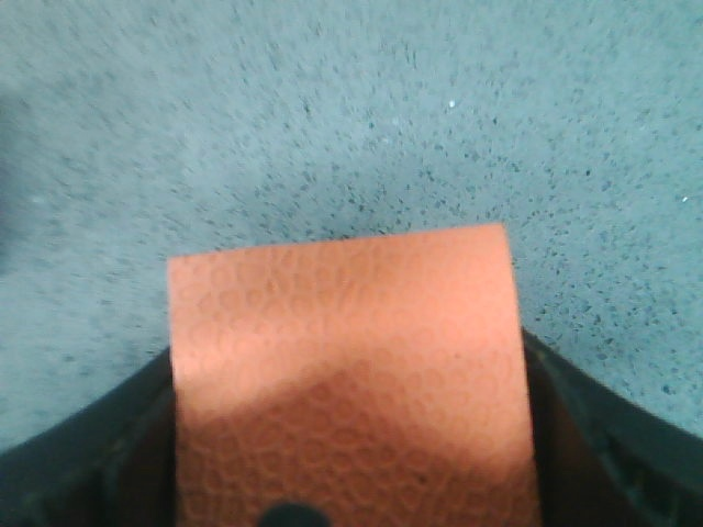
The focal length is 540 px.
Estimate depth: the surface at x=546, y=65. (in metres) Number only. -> 0.252
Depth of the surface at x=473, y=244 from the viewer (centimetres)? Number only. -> 9.6
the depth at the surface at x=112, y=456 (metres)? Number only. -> 0.071
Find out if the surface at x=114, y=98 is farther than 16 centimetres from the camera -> Yes
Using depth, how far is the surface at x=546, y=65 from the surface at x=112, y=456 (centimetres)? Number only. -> 24.4
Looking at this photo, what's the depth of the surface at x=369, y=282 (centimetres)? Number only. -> 9.4
